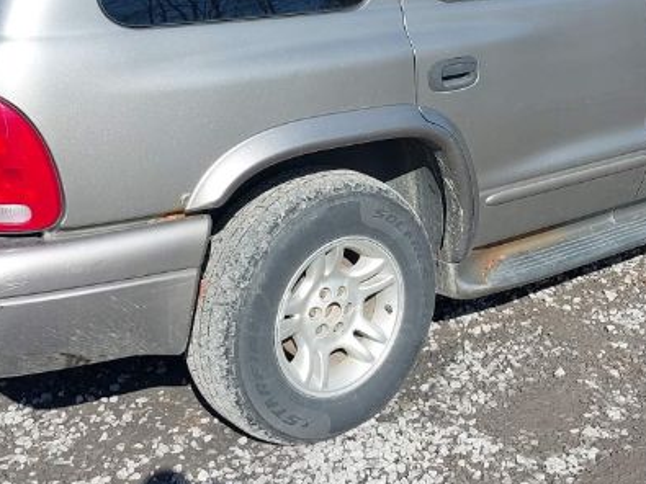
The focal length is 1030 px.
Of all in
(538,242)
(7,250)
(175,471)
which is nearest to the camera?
(7,250)

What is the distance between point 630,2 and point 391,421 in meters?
1.72

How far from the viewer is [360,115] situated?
301 cm

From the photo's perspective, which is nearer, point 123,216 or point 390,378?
point 123,216

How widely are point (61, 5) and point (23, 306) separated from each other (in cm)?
77

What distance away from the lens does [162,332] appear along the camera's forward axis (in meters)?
2.92

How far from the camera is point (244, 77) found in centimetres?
278

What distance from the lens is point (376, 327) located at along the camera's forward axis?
3320 mm

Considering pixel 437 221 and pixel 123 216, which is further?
pixel 437 221

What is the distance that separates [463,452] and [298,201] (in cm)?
95

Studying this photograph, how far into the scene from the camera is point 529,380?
3.65m

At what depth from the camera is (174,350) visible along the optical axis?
3.00 m

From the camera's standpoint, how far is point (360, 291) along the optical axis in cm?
325

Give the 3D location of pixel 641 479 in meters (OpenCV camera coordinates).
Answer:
(0.93, 0.69, 3.09)

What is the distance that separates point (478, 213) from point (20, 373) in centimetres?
154

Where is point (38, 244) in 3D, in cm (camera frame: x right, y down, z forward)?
(-73, 0, 267)

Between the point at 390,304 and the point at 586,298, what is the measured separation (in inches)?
50.9

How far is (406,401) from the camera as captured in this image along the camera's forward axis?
3.53 metres

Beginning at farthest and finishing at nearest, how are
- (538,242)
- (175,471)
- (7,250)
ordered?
(538,242), (175,471), (7,250)

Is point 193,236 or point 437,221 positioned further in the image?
point 437,221

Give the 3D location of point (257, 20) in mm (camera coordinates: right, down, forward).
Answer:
(-182, -617, 2843)

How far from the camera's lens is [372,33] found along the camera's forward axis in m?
3.03

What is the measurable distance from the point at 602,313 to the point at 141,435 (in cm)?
189
